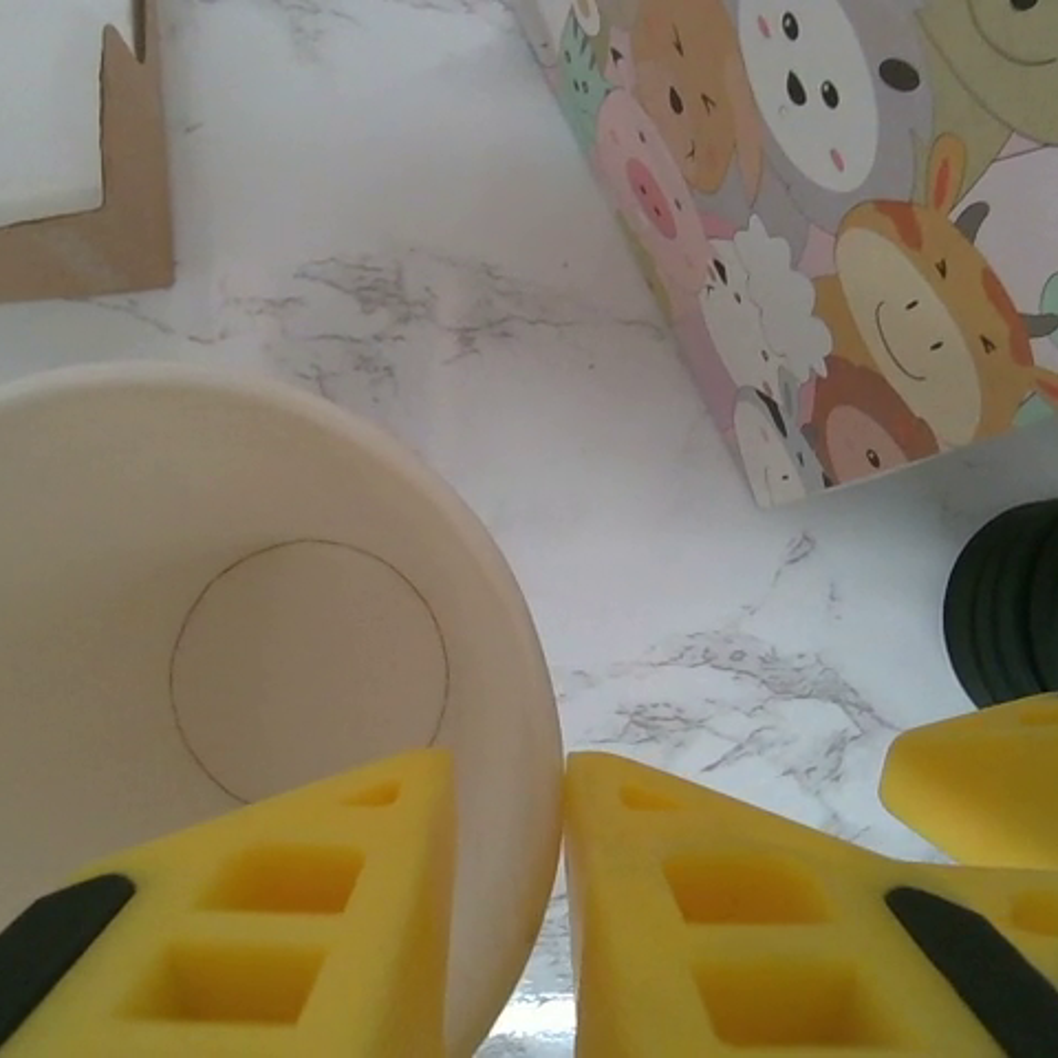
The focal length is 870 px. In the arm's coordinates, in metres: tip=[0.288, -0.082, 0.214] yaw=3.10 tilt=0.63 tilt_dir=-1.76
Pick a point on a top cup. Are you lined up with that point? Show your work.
Top cup: at (133, 662)
Going straight down, the gripper lands at: (512, 794)
Offset right in the picture ≈ -0.060 m
Offset up in the picture ≈ 0.010 m
Picture right, in the arm's axes = (cos(yaw), sin(yaw)) = (cos(3.10), sin(3.10)) = (-0.999, 0.042)
Picture up, in the arm's axes = (-sin(yaw), cos(yaw)) = (-0.042, -0.999)
Move = offset right * picture right + offset up * picture up = -0.060 * (-0.999, 0.042) + 0.010 * (-0.042, -0.999) = (0.060, -0.013) m
Goal = tip + move = (0.288, -0.082) + (0.060, -0.013) = (0.348, -0.095) m
Distance to move = sqrt(0.060^2 + (-0.013)^2) = 0.061 m
Lined up (within 0.02 m)? 0.061 >= 0.02, so no
